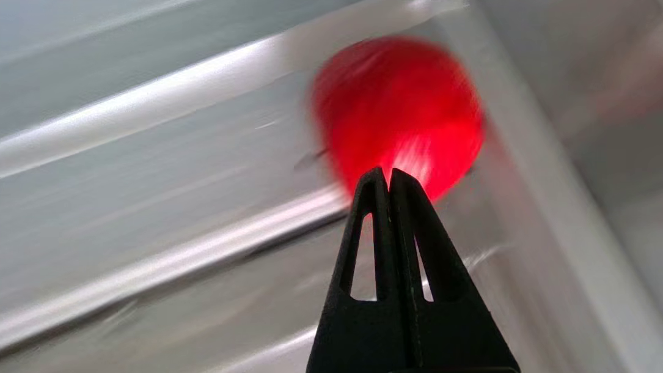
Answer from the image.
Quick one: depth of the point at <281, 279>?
26.9 cm
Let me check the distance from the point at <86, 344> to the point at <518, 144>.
29.2 cm
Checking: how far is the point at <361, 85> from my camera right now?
16.4 cm
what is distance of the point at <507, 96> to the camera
18.3 cm
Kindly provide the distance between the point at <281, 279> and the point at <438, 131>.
15.9 cm
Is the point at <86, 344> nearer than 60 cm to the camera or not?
yes
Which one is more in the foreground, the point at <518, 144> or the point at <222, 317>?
the point at <518, 144>
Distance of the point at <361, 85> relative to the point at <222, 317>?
18.6 cm
